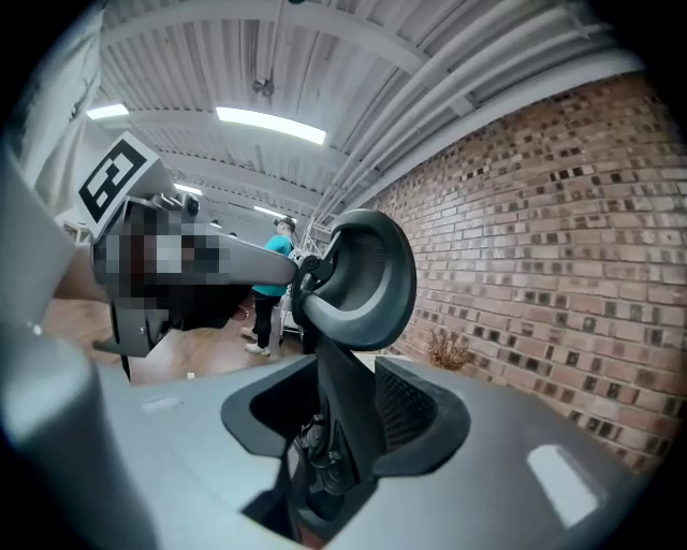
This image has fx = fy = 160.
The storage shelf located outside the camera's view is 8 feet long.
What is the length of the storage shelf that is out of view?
The storage shelf is 8 feet long.
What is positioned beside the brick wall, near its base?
A dry, brownish plant stands next to the base of the brick wall.
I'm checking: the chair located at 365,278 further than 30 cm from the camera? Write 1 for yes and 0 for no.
0
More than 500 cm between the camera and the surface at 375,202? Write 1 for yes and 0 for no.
0
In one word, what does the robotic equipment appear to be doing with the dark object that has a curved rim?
Grasping
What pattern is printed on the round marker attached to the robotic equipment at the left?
The marker is not round but square, and it bears a black-and-white block pattern.
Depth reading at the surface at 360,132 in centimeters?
166.4 cm
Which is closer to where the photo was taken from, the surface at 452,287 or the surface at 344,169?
the surface at 452,287
